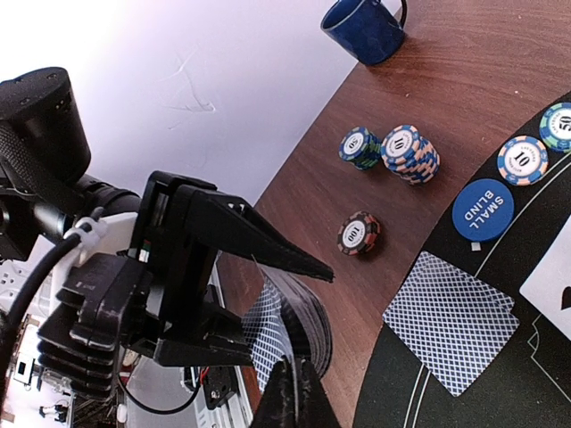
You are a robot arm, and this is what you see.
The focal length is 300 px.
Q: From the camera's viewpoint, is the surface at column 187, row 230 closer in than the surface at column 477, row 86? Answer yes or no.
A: Yes.
